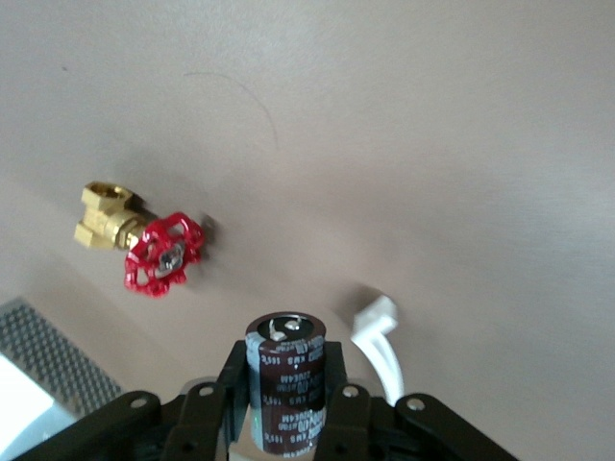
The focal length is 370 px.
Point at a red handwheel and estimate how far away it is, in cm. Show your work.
Position in the image: (171, 240)
Edges: (138, 292), (190, 219)
Apparent size = √((190 − 138)² + (292 − 219)²) = 90 px
Actual size ≈ 4.7 cm
Distance = focal length × actual size / apparent size = 370 × 4.7 / 90 = 19.3 cm
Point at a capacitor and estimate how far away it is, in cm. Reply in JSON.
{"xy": [284, 341], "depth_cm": 13.0}
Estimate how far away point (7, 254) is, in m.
0.26
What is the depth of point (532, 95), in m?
0.18
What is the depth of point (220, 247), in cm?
23.2
